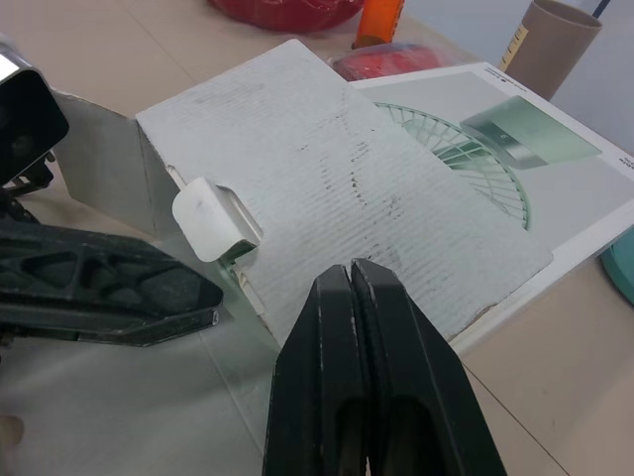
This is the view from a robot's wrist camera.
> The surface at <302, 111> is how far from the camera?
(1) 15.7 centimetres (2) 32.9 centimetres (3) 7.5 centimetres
(1)
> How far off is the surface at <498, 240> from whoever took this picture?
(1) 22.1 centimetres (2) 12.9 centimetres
(2)
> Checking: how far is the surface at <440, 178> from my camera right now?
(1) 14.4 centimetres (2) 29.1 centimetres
(1)
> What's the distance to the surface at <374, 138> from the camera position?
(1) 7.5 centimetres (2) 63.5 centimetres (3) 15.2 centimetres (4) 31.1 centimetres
(3)
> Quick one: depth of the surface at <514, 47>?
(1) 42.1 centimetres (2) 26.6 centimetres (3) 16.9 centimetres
(1)
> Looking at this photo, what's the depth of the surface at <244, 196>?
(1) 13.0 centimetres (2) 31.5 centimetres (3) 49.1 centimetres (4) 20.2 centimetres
(1)
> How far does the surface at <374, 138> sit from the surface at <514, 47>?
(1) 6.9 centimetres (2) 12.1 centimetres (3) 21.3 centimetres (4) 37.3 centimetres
(4)
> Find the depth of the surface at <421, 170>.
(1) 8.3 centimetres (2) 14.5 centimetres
(2)
